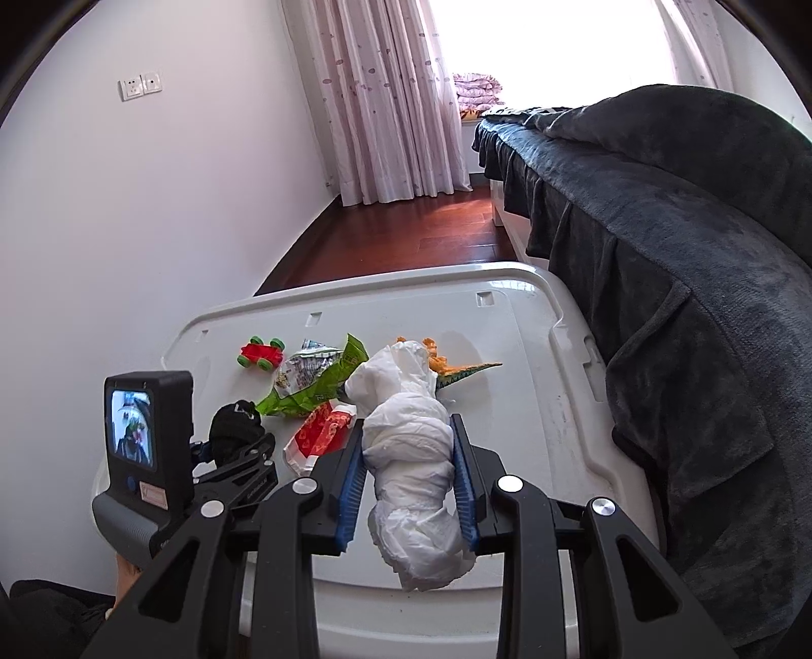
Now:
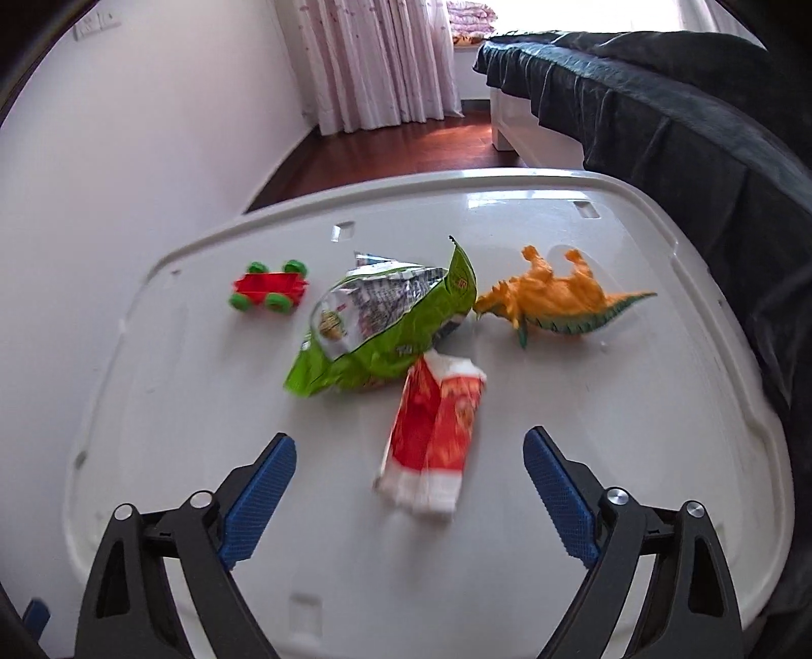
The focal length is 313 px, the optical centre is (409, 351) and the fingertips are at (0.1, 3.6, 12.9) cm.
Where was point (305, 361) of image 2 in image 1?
[269, 398]
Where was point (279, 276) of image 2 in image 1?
[267, 348]
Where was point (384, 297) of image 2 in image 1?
[311, 367]
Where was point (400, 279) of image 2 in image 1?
[321, 357]
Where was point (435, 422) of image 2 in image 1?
[320, 433]
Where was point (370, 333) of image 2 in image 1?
[303, 386]
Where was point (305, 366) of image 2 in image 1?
[268, 400]
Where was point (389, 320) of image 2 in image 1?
[312, 380]
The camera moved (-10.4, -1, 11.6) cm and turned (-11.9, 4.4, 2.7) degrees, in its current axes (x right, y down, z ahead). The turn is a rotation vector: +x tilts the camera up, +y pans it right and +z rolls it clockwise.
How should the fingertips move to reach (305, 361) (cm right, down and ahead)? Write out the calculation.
Match in image 1: (269, 398)
Lens distortion: too large to triangulate
Depth ≈ 15.8 cm
Right of the camera ≈ -5.5 cm
Down from the camera ≈ 0.6 cm
From the fingertips = (right, down, depth) − fingertips = (-5.5, 0.6, 15.8) − (0.1, 3.6, 12.9) = (-5.6, -3.0, 2.9) cm
Between the fingers? no
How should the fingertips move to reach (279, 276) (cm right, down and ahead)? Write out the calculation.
Match in image 1: (267, 348)
Lens distortion: too large to triangulate
Depth ≈ 21.8 cm
Right of the camera ≈ -9.9 cm
Down from the camera ≈ -5.7 cm
From the fingertips = (right, down, depth) − fingertips = (-9.9, -5.7, 21.8) − (0.1, 3.6, 12.9) = (-10.0, -9.3, 8.9) cm
Between the fingers? no
